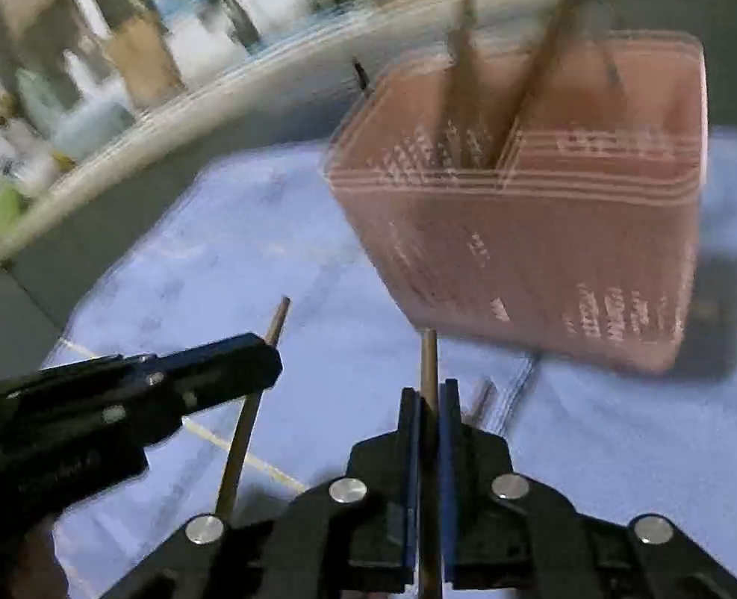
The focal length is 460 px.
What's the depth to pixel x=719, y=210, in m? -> Somewhere near 0.221 m.
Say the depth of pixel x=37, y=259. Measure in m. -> 0.943 m or so.
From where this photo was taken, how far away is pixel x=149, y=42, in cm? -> 104.0 cm or so.
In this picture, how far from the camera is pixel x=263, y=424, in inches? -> 10.3 in, roughly.
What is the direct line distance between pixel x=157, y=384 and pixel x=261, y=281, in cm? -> Straight line: 24.1 cm.
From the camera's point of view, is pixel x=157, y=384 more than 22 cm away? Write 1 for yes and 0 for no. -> 0
